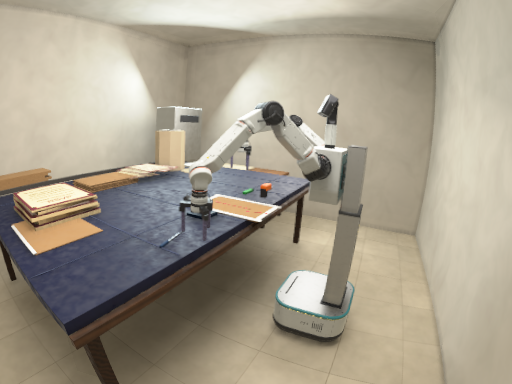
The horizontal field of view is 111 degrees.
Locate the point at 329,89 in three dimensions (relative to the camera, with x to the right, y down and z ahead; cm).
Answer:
(105.5, -147.1, 350.1)

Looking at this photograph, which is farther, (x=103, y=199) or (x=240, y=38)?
(x=240, y=38)

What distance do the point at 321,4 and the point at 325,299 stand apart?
294.2 cm

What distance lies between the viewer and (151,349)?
1.326 metres

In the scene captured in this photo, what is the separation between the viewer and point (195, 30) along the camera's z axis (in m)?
3.483

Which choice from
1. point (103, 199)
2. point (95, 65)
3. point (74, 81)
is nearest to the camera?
point (103, 199)

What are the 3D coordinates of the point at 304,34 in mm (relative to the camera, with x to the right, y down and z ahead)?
(733, -2380, 3464)

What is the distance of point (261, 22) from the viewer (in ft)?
10.302

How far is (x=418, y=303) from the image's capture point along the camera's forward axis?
1832 millimetres

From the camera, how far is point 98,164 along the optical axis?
3271 mm

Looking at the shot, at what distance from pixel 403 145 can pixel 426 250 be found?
1.473m

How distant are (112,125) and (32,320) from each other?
287.3cm

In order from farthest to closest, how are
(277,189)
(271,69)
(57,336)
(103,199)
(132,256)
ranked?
(271,69) → (277,189) → (103,199) → (57,336) → (132,256)

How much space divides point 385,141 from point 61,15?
15.181 feet

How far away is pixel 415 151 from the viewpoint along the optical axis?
3134 mm

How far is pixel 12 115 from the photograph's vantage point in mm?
1988

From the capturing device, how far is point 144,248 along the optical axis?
1.090 meters

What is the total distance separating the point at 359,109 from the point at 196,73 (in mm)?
2929

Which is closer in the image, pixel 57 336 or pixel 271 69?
pixel 57 336

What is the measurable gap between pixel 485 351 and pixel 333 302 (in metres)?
0.967

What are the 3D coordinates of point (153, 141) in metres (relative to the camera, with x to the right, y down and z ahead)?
(-1.726, -0.850, 4.170)

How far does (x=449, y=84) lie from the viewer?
84.26 inches

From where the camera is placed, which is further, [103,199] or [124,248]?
[103,199]
